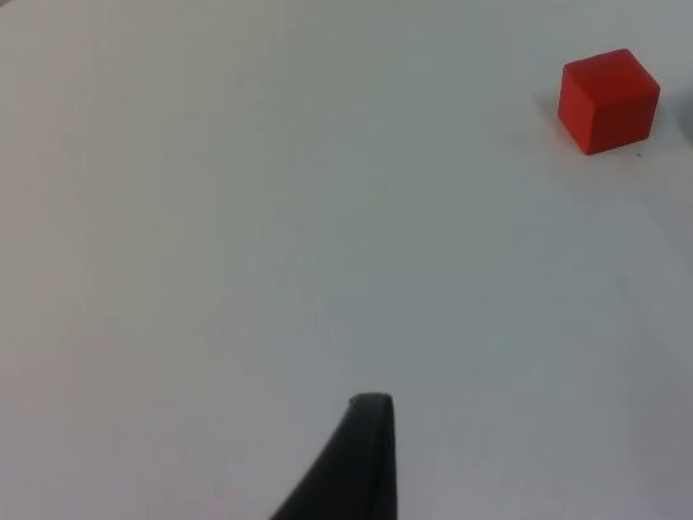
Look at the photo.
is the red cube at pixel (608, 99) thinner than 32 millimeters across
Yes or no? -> No
